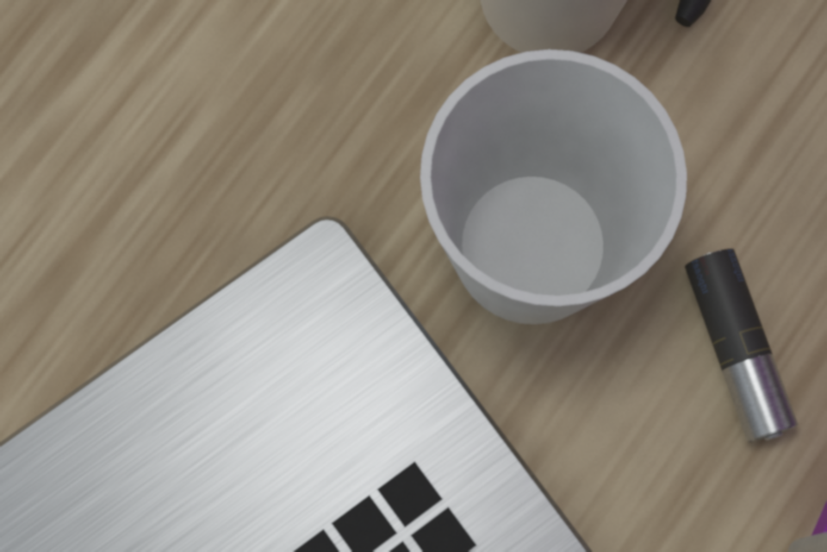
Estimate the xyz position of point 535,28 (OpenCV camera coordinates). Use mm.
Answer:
(42, -85, 538)

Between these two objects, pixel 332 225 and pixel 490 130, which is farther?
pixel 332 225

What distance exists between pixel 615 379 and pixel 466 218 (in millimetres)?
77

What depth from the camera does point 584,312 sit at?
551 mm

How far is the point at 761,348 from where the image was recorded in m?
0.531

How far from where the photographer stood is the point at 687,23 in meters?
0.570

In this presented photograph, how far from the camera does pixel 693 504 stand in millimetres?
536

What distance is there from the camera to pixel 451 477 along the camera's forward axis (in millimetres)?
527

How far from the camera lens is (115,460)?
528 mm

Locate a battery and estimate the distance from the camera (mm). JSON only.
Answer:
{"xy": [741, 345], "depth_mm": 530}

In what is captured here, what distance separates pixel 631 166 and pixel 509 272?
0.218 feet

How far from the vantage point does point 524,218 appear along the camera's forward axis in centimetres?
55.5

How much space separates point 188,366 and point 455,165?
11.6 cm

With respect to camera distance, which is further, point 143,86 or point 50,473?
point 143,86

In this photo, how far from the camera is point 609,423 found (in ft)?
1.780

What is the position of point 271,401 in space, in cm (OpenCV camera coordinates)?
(-4.8, 4.3, 53.2)

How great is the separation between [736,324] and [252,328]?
16.6 centimetres
